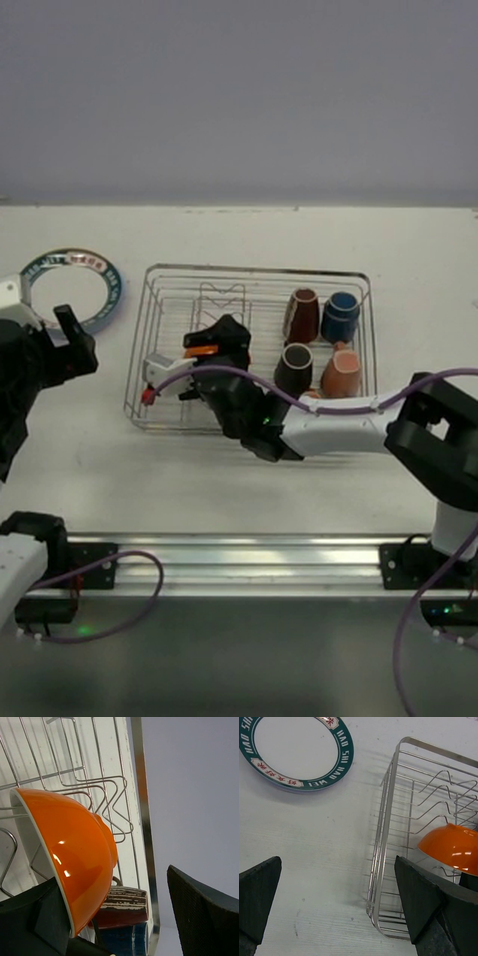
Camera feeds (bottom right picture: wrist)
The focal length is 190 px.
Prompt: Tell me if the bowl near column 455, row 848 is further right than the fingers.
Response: Yes

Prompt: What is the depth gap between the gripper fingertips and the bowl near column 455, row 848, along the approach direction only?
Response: 10.1 centimeters from the fingertips.

